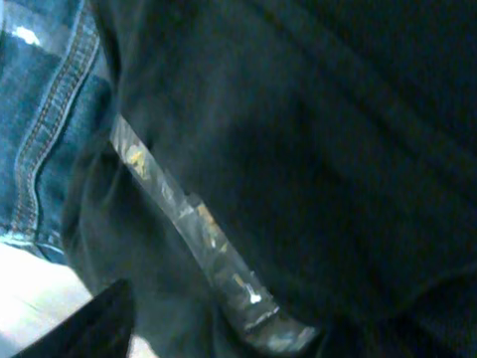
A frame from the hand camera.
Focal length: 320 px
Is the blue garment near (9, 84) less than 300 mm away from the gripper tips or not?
Yes.

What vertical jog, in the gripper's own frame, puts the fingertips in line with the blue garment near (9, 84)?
Up by 51 mm.

